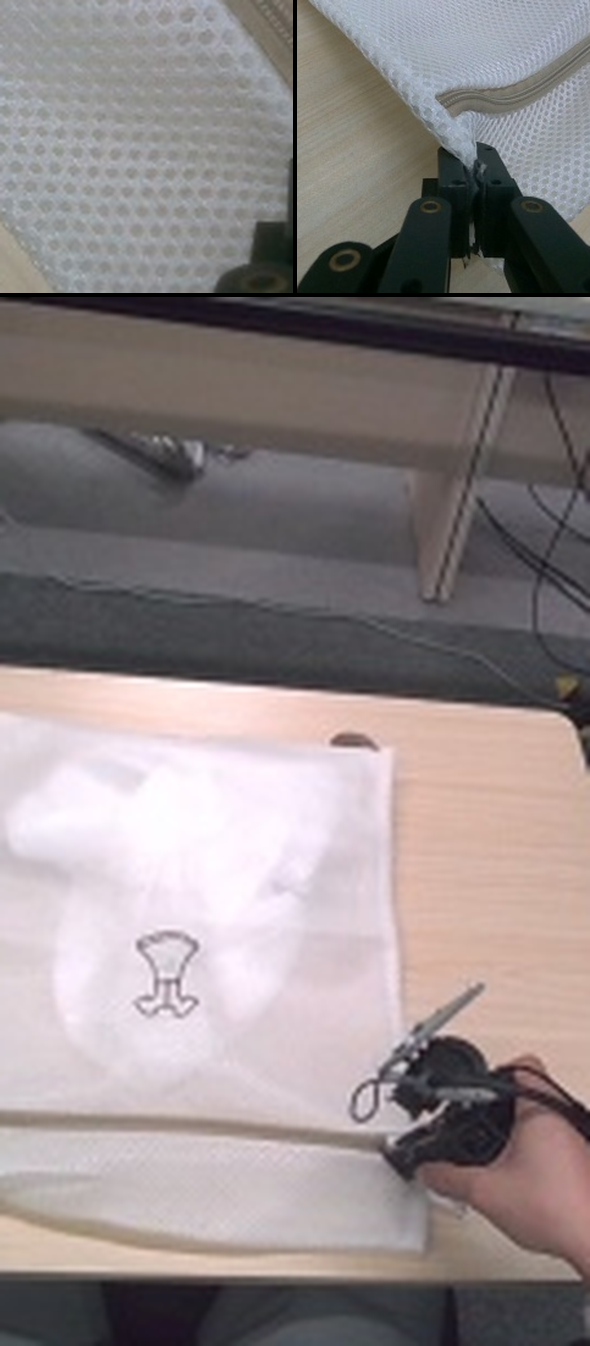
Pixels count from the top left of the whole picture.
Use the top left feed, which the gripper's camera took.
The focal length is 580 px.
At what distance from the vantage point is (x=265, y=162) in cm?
10.6

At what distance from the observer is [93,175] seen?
0.398 feet

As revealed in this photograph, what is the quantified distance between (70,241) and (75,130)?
2.6 cm

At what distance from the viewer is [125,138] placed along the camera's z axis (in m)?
0.117

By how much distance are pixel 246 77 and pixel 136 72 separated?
21mm

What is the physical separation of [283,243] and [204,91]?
3.8 centimetres

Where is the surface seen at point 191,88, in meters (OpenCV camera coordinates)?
(0.009, -0.011, 0.110)

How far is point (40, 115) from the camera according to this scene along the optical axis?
0.139 meters

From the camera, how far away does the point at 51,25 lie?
12.0cm

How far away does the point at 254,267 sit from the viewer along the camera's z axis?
72 mm

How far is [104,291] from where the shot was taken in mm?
124

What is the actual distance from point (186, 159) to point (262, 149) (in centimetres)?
1.5

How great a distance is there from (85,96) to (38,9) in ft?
0.081

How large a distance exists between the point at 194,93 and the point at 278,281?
5.0cm

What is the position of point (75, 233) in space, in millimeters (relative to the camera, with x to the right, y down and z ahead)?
(-14, 18, 130)

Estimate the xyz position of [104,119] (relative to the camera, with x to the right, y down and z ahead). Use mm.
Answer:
(-7, -5, 118)

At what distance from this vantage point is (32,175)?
143 mm

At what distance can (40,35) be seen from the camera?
127 millimetres
